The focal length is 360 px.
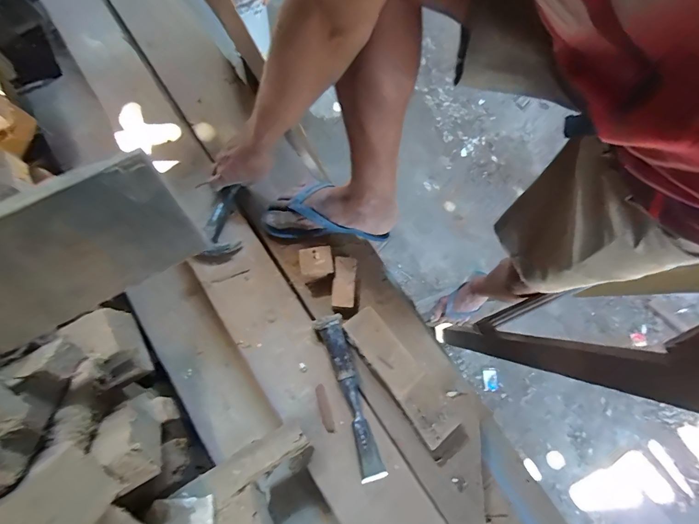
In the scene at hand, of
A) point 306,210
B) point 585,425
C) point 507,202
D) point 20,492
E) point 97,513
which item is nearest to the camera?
point 20,492

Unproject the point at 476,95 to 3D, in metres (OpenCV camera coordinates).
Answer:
(0.857, -1.127, 2.431)

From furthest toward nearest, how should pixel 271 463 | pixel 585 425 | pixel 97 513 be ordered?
pixel 585 425, pixel 271 463, pixel 97 513

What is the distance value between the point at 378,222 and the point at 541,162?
204.1 centimetres

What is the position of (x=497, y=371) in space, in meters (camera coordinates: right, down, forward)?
(0.769, 0.570, 1.870)

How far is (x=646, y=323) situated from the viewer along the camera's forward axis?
6.383 ft

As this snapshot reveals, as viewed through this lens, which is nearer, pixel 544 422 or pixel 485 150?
pixel 544 422

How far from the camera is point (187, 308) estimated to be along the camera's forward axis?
650mm

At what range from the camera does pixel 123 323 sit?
0.50 metres

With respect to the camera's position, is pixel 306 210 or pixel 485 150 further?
pixel 485 150

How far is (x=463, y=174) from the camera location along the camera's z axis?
7.529ft

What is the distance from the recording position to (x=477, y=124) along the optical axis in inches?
94.50

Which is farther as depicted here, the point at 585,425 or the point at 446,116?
the point at 446,116

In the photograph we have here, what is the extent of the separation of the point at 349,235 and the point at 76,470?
48.8cm

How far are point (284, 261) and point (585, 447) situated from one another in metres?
1.88

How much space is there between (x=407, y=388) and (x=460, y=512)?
188 mm

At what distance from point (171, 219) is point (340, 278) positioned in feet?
1.08

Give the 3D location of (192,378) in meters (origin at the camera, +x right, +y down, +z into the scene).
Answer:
(-0.280, 0.208, 0.640)

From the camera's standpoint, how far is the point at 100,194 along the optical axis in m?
0.28

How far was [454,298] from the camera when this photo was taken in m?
1.13

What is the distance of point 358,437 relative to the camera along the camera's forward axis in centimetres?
52.8

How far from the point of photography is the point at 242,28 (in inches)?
30.61

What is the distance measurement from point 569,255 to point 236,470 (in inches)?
22.02
